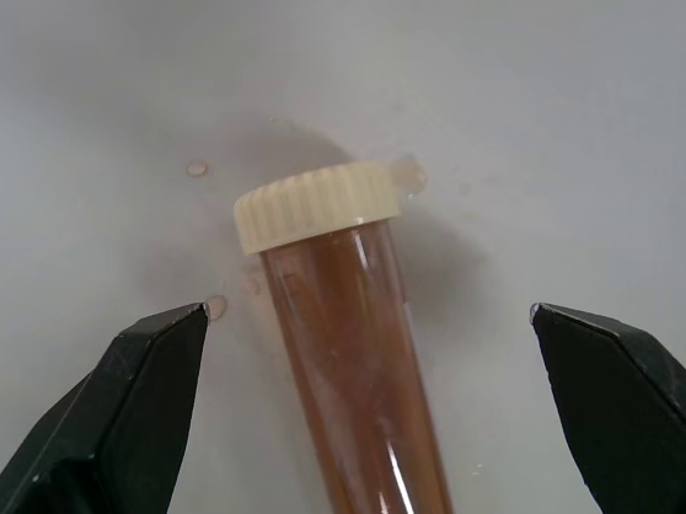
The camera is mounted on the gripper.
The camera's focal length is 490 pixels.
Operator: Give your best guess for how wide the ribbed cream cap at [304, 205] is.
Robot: 0.013 meters.
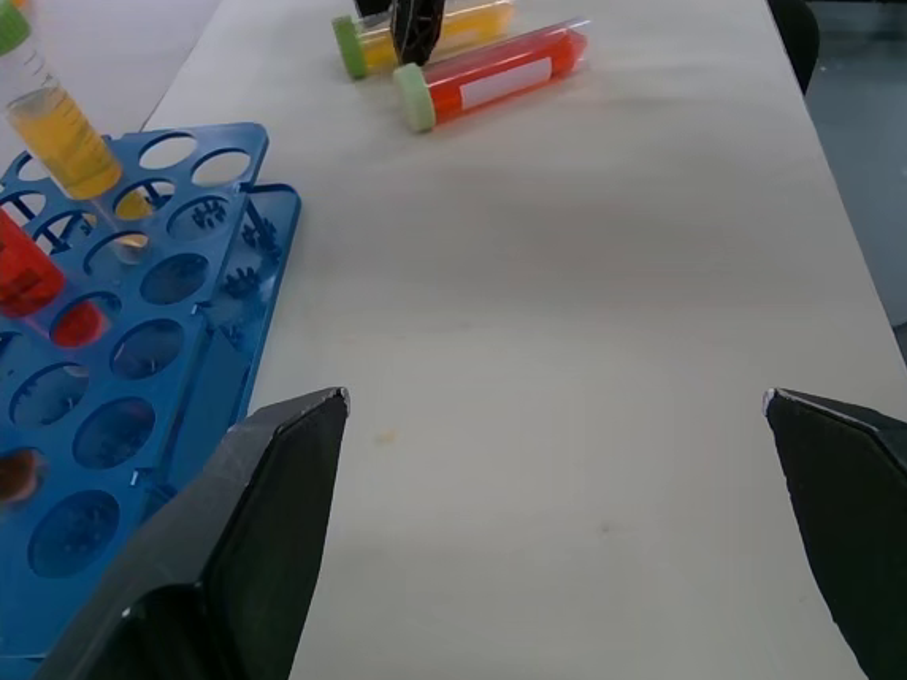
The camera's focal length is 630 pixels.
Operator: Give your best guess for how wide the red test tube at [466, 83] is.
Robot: 0.028 meters.
